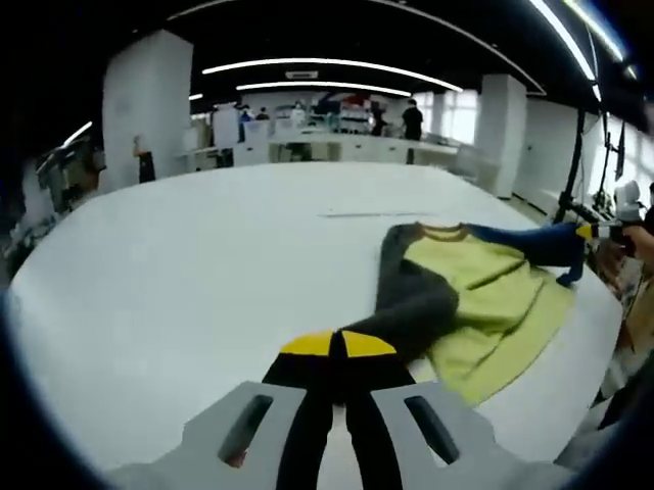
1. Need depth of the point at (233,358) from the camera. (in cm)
18
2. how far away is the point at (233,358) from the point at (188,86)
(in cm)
363
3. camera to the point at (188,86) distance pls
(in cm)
201
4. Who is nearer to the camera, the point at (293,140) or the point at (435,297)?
point at (435,297)
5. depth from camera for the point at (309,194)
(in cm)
59
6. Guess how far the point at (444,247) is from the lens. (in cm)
37
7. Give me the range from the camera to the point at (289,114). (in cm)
530
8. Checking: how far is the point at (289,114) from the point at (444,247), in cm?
624
